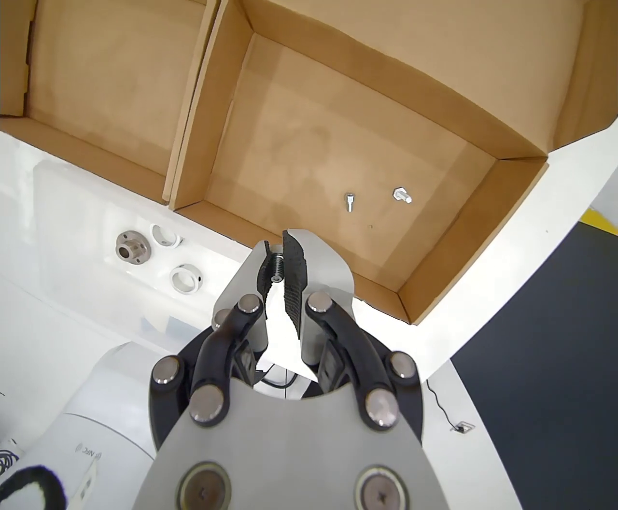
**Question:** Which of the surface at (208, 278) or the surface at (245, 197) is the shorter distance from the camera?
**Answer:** surface at (245, 197)

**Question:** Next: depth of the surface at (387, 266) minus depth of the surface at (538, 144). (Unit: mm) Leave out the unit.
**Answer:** 131

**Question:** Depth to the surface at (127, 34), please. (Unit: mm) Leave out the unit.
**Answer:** 253

